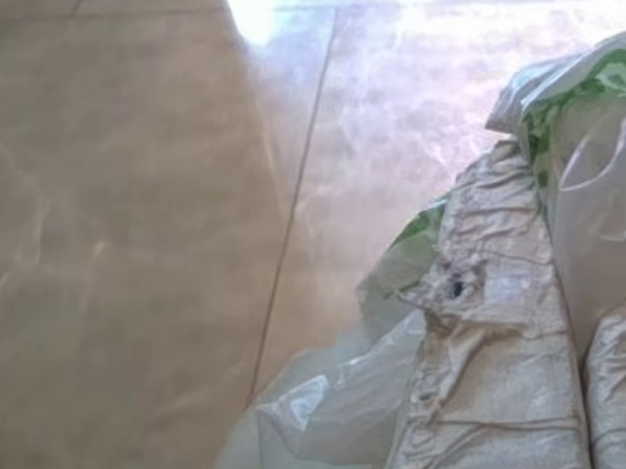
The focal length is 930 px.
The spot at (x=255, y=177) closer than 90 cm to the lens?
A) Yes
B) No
B)

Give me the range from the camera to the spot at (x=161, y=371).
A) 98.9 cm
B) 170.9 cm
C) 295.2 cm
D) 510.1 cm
A)

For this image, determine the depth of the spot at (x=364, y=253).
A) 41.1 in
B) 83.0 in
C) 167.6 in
A)

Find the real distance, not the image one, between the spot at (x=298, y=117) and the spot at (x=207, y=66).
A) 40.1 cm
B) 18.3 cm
B)

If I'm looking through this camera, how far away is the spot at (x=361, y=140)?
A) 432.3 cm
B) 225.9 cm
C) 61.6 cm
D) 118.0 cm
D)

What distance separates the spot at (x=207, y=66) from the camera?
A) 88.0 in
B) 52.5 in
B)

